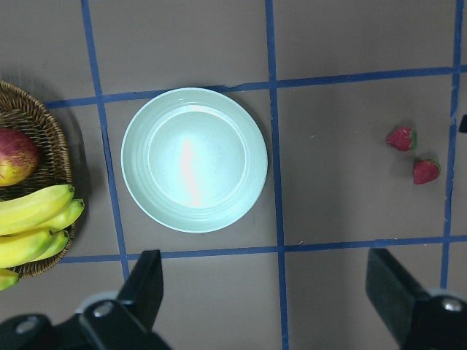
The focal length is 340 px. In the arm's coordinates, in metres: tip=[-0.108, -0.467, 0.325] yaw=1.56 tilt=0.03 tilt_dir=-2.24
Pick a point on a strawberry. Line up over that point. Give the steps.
Strawberry: pixel (403, 138)
Spot straight below the gripper: (258, 159)
Gap right in the image ≈ 0.187 m
Gap up in the image ≈ 0.026 m
Image right, in the arm's axes = (cos(yaw), sin(yaw)) = (cos(1.56), sin(1.56)) = (0.011, 1.000)
Image up, in the arm's axes = (-sin(yaw), cos(yaw)) = (-1.000, 0.011)
Move = gap right × image right + gap up × image up = 0.187 × (0.011, 1.000) + 0.026 × (-1.000, 0.011) = (-0.024, 0.187) m
New position = tip + move = (-0.108, -0.467) + (-0.024, 0.187) = (-0.132, -0.280) m
Distance to move = √((-0.024)² + 0.187²) = 0.189 m
Lined up already (within 0.02 m)? 0.189 ≥ 0.02, so no
